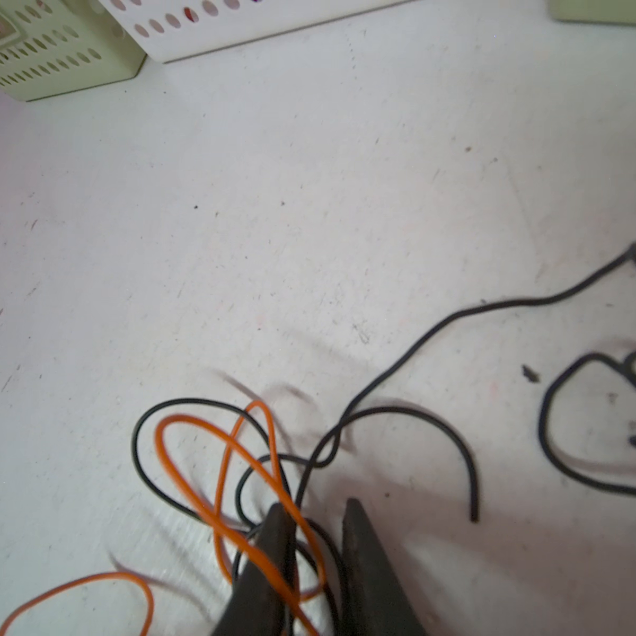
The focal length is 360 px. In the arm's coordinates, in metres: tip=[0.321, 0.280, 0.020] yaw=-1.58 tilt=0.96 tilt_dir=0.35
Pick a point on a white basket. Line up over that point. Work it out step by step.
White basket: at (176, 29)
Spot straight below the gripper: (320, 516)
Gap right in the picture ≈ -0.073 m
Gap up in the picture ≈ 0.228 m
Picture right, in the arm's axes = (cos(yaw), sin(yaw)) = (cos(-1.58), sin(-1.58)) = (-0.009, -1.000)
Picture up, in the arm's axes = (-sin(yaw), cos(yaw)) = (1.000, -0.009)
Move = gap right × picture right + gap up × picture up = -0.073 × (-0.009, -1.000) + 0.228 × (1.000, -0.009) = (0.229, 0.071) m
New position = tip + move = (0.321, 0.280) + (0.229, 0.071) = (0.550, 0.351) m
Length of the move = √(0.229² + 0.071²) = 0.240 m
Lined up to begin with (within 0.02 m)? 0.240 ≥ 0.02, so no
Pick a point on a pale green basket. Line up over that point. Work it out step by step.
Pale green basket: at (45, 47)
Spot straight below the gripper: (320, 516)
Gap right in the picture ≈ -0.188 m
Gap up in the picture ≈ 0.271 m
Picture right, in the arm's axes = (cos(yaw), sin(yaw)) = (cos(-1.58), sin(-1.58)) = (-0.009, -1.000)
Picture up, in the arm's axes = (-sin(yaw), cos(yaw)) = (1.000, -0.009)
Move = gap right × picture right + gap up × picture up = -0.188 × (-0.009, -1.000) + 0.271 × (1.000, -0.009) = (0.273, 0.186) m
New position = tip + move = (0.321, 0.280) + (0.273, 0.186) = (0.594, 0.466) m
Length of the move = √(0.273² + 0.186²) = 0.330 m
Lined up to begin with (within 0.02 m)? 0.330 ≥ 0.02, so no
